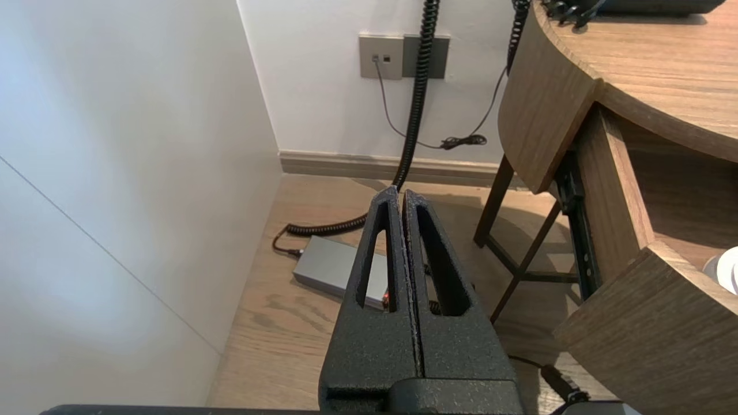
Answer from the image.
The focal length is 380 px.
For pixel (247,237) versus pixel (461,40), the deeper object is pixel (247,237).
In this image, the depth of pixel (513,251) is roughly 35in.
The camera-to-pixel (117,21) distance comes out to 17in.
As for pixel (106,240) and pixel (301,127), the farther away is pixel (301,127).
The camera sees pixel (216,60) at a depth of 25in.
